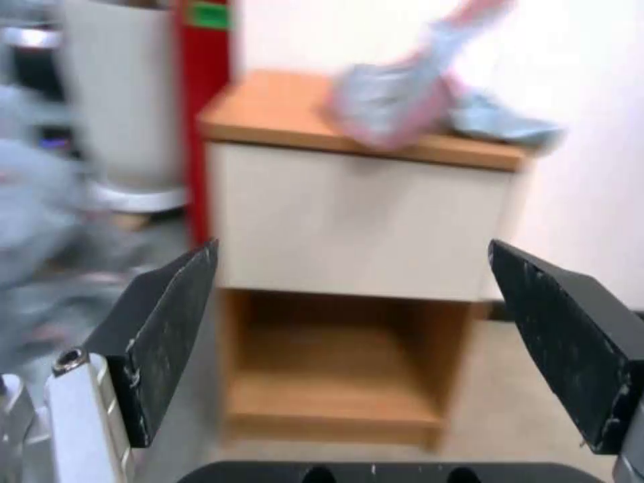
Prompt: Along the viewing direction, how far away is the surface at (x=45, y=89) in millimetres? A rough figure will do.
Response: That's 1156 millimeters.

Prompt: Which is closer to where the photo was taken from, the surface at (x=469, y=412) or the surface at (x=548, y=242)?
Response: The surface at (x=469, y=412) is the nearer one.

Prompt: What's the distance to the surface at (x=257, y=307) from the camera position in millimetres? A rough figure will do.
Response: About 753 millimeters from the camera.

Prompt: Which of the surface at (x=323, y=186) or the surface at (x=602, y=148) is the shorter distance from the camera?
Response: The surface at (x=323, y=186) is closer.

Prompt: How far apart, point to point, are the surface at (x=480, y=127) and the surface at (x=45, y=89) in millimetres? A rough figure will do.
Response: Around 1409 millimeters, point to point.

Prompt: Let me know the depth of the surface at (x=480, y=127). Use millimetres. A rough figure will do.
Response: About 405 millimeters.

